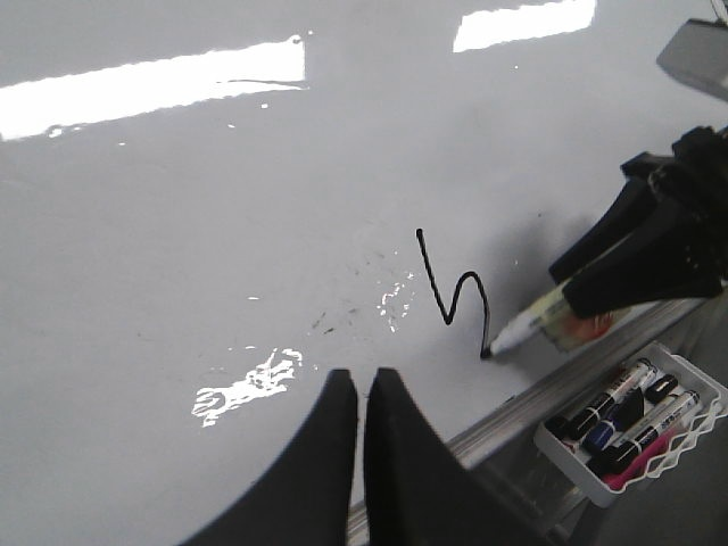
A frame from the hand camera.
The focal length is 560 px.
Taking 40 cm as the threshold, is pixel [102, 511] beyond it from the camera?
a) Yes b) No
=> b
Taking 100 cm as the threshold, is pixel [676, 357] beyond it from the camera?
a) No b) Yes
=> a
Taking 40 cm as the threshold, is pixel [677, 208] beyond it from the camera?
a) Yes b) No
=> b
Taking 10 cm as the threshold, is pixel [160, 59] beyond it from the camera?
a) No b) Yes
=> b
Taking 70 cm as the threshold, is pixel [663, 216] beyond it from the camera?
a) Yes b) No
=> b
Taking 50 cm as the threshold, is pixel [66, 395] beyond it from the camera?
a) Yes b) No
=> b
